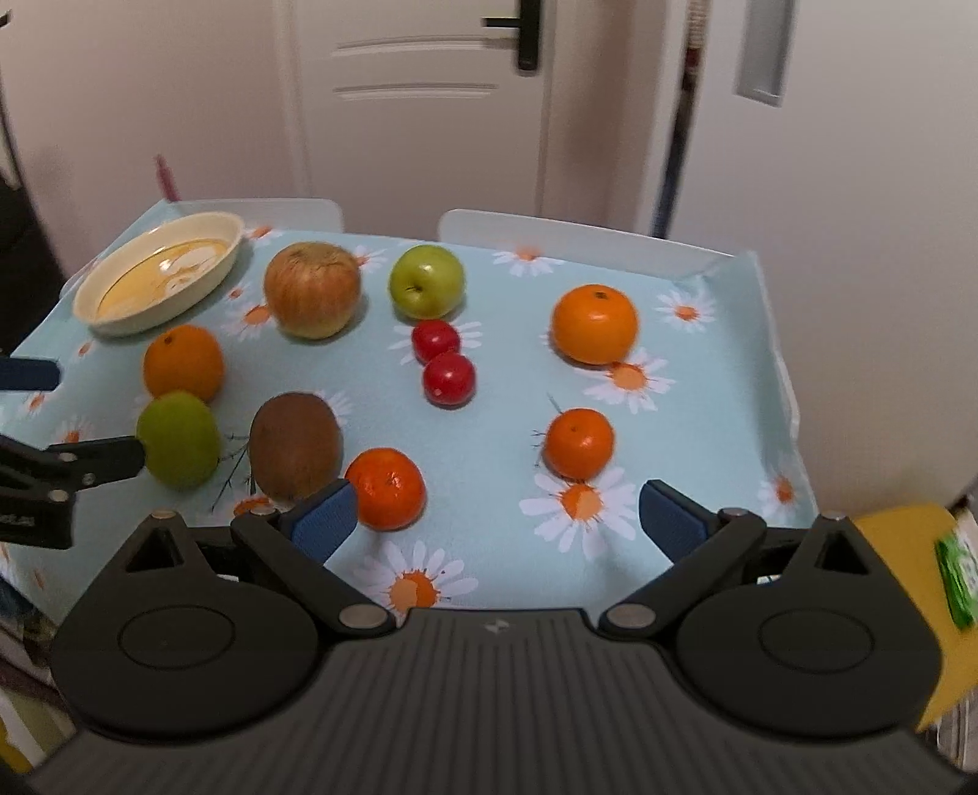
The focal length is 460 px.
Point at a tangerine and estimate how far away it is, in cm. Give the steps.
Pixel: (385, 479)
Edge pixels: (374, 448), (400, 528)
Apparent size = sqrt((400 - 374)^2 + (528 - 448)^2) = 84 px
Actual size: about 4.0 cm
Distance from the camera = focal length * actual size / apparent size = 460 * 4.0 / 84 = 21.9 cm
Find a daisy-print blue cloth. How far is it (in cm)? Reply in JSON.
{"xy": [697, 412], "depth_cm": 27.3}
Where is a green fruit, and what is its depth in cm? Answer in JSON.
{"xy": [178, 434], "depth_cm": 19.9}
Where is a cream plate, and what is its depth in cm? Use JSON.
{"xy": [151, 280], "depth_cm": 37.1}
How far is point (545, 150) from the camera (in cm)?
113.3
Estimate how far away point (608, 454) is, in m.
0.224
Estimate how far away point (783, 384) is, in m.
0.236
